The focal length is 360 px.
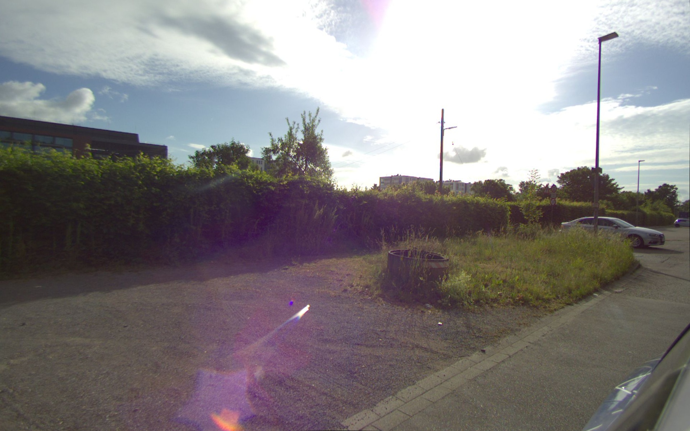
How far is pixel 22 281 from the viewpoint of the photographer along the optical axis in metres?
5.61

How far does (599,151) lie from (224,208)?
1412 centimetres

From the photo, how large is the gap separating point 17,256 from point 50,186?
1.38 meters

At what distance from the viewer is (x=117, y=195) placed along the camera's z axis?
24.7 ft

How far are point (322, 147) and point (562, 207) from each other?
65.5 ft

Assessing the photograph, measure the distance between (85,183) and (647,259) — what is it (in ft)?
55.7

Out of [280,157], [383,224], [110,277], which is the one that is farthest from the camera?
[280,157]

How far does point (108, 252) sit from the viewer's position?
7452 mm

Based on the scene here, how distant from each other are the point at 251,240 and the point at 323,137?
944 centimetres

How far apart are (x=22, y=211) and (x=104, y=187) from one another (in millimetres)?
1393

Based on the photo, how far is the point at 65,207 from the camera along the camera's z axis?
7.06 metres

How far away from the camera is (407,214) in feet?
46.4

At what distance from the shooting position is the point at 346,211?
478 inches

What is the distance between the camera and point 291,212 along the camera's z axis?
1044cm

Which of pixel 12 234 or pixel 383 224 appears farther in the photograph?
pixel 383 224

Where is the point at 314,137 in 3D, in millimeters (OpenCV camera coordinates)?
(-1198, -3294, 16458)

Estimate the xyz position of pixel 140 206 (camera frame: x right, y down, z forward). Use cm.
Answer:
(-438, -10, 782)

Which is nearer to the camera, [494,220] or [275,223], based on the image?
[275,223]

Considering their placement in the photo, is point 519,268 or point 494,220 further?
point 494,220

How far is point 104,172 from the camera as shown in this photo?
762 centimetres

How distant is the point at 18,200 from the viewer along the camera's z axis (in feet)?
22.1

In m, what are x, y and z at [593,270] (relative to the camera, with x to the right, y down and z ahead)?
(5.84, 1.30, 8.23)

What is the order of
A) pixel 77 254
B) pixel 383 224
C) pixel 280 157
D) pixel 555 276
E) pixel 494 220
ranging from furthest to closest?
pixel 494 220
pixel 280 157
pixel 383 224
pixel 555 276
pixel 77 254
